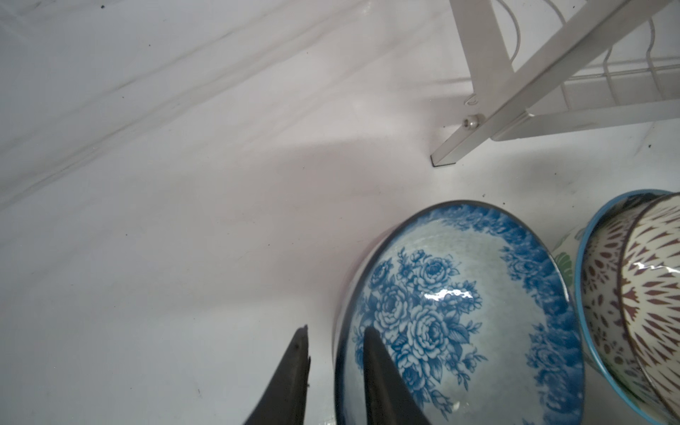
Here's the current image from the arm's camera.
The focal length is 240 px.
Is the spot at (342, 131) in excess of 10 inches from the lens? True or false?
false

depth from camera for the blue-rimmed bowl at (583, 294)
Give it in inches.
5.2 inches

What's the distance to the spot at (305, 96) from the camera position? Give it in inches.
7.9 inches

